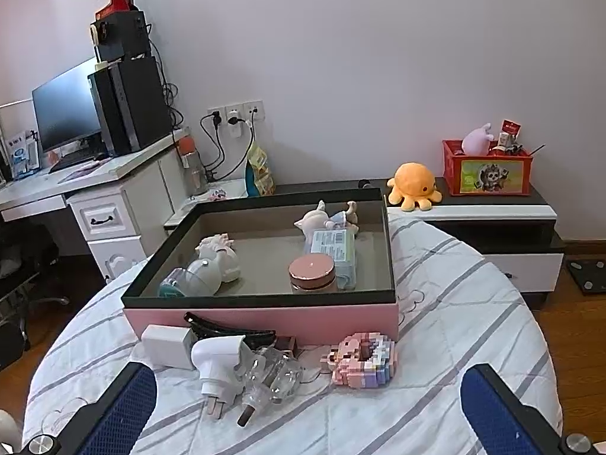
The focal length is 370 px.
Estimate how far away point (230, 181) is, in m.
1.59
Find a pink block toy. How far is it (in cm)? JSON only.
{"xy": [364, 359], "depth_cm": 30.6}
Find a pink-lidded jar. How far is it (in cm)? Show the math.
Position in the image: (311, 274)
Endpoints: (288, 272), (335, 272)
Span in the image = 335 - 288 = 47 px
True span ≈ 4.4 cm
Depth = focal length × true span / span in the image = 370 × 4.4 / 47 = 34.6 cm
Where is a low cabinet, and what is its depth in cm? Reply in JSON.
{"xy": [491, 225], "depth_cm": 116.7}
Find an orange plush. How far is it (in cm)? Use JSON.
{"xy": [412, 187], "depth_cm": 119.9}
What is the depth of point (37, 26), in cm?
126.7
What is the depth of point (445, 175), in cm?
139.3
